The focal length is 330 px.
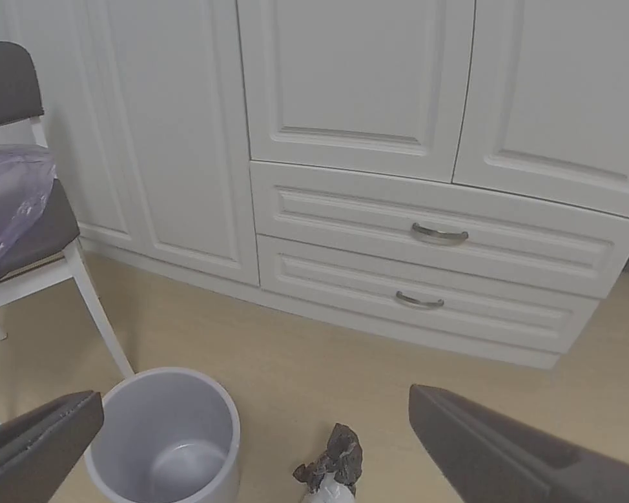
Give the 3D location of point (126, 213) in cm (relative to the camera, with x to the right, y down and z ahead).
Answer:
(-55.6, -11.1, 89.2)

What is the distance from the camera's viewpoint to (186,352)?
79.8 cm

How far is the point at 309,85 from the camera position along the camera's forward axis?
558 mm

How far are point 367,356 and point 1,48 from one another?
114.2 cm

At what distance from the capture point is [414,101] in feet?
1.740

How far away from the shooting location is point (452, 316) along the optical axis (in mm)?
764

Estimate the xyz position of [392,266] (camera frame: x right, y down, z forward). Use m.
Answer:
(0.169, 0.032, 0.731)

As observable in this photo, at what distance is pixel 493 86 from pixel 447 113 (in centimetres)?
8.6

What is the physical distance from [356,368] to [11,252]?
0.758m

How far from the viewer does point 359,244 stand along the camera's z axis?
720 mm

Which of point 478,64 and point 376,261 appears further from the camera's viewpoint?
point 376,261

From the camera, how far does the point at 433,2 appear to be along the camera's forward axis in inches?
16.97

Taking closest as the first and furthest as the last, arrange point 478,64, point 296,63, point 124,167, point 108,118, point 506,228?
point 478,64, point 296,63, point 506,228, point 108,118, point 124,167

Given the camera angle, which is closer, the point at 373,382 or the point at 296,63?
the point at 296,63

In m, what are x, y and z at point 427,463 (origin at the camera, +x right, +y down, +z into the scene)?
(0.239, 0.423, 0.612)

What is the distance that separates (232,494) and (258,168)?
0.617 metres

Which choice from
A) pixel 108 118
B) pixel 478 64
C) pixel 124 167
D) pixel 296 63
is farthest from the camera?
pixel 124 167

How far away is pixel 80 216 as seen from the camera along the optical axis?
0.987m

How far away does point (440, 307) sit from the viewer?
754 millimetres

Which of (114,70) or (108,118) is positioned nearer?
(114,70)

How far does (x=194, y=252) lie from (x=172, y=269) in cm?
15.5

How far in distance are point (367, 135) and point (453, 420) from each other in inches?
22.43

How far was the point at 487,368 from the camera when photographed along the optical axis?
0.802 meters
